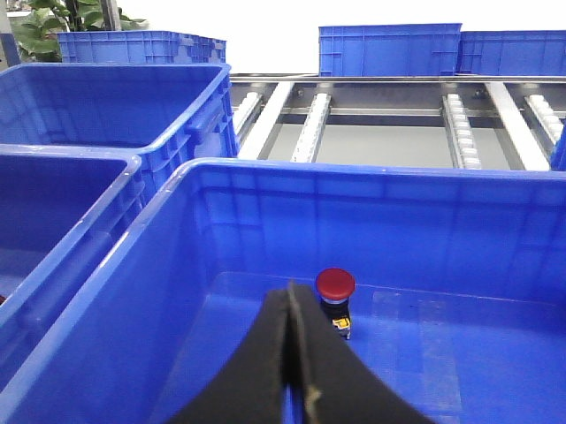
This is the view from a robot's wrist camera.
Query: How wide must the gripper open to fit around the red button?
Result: Looks like 3.7cm.
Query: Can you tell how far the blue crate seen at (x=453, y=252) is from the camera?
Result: About 45.4cm from the camera.
